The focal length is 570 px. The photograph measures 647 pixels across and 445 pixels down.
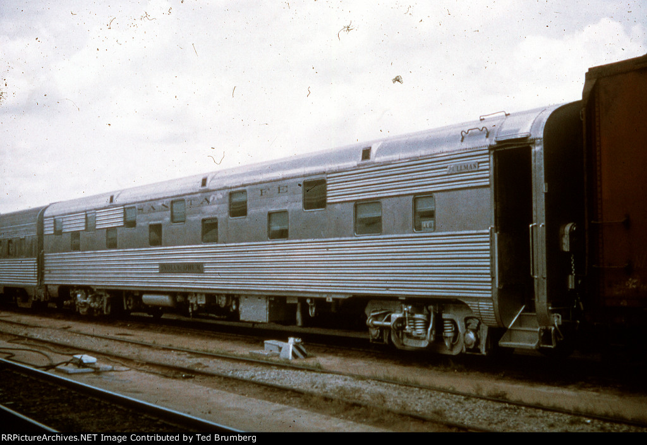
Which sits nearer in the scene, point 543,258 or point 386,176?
point 543,258

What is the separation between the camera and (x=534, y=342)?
8188 mm

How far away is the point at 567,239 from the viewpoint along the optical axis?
8078 mm

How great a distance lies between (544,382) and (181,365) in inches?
249

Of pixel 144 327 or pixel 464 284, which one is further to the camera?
pixel 144 327

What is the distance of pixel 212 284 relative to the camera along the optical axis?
13766 mm

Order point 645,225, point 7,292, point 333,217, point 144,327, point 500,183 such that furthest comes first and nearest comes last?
1. point 7,292
2. point 144,327
3. point 333,217
4. point 500,183
5. point 645,225

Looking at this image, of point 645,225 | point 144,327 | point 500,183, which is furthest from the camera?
point 144,327

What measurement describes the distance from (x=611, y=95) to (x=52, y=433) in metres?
7.91

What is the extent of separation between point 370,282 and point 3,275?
19.8 m

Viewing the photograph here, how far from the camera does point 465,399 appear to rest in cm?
750

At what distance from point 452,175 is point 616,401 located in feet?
12.8

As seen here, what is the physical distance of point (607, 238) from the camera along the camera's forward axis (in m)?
7.47

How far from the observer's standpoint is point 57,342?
13570 mm

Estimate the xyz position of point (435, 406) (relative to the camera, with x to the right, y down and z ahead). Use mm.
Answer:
(1423, 2337, 7207)

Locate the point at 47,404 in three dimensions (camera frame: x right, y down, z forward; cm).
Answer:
(-374, 246, 769)

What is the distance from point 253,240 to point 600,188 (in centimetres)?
737

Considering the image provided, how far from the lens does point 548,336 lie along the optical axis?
8.08 meters

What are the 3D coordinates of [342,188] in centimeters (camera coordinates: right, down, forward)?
(37, -66, 1084)

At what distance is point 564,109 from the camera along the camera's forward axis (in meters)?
8.51

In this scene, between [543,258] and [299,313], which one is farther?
[299,313]

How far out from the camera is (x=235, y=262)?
43.0 feet

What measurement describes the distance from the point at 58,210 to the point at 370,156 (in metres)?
14.0
